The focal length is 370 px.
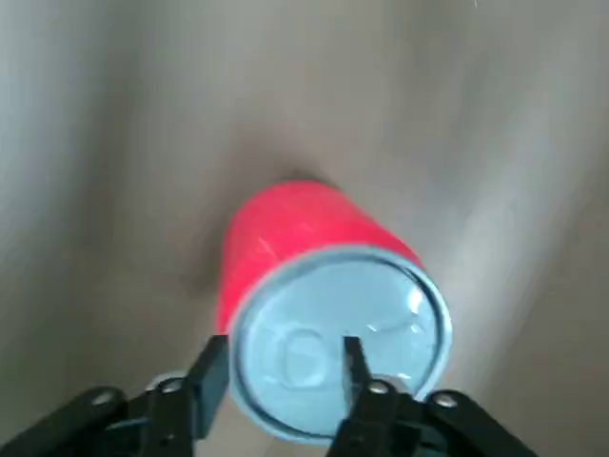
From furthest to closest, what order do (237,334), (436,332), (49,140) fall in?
(49,140), (436,332), (237,334)

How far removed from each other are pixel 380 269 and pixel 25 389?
18.99 inches

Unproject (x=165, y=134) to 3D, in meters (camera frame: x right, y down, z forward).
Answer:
(-0.155, -0.109, 0.403)

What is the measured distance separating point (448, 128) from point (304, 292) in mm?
314

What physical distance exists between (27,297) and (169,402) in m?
0.439

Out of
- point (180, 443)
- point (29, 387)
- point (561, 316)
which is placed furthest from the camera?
point (561, 316)

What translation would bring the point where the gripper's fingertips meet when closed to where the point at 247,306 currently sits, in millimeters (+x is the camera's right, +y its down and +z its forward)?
(-32, -1, 100)

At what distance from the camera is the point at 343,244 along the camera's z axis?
0.847ft

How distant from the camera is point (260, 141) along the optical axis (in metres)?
0.422

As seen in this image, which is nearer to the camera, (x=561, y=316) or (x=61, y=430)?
(x=61, y=430)

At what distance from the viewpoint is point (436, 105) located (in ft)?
1.455

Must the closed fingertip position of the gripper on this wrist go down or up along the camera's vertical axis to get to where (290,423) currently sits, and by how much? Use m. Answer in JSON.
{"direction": "down", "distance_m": 0.096}

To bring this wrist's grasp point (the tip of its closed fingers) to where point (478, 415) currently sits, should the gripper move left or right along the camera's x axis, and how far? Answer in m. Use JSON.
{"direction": "right", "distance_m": 0.053}

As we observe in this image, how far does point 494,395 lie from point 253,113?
567 millimetres

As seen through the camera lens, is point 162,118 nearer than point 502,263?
Yes

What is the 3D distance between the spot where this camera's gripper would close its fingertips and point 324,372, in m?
0.134

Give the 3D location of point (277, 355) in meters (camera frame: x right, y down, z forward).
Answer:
(-0.021, 0.088, 0.268)

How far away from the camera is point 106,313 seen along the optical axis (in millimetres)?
450

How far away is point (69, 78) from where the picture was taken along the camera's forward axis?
373 millimetres

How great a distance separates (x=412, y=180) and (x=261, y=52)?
233 mm

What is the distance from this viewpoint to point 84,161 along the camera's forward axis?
398 millimetres

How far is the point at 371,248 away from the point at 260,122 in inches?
9.05

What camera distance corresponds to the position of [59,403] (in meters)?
0.473

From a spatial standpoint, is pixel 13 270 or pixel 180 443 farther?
pixel 13 270

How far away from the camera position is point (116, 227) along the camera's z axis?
0.423 metres

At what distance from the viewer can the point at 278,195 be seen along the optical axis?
0.406 meters

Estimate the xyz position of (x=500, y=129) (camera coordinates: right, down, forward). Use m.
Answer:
(0.246, -0.133, 0.466)
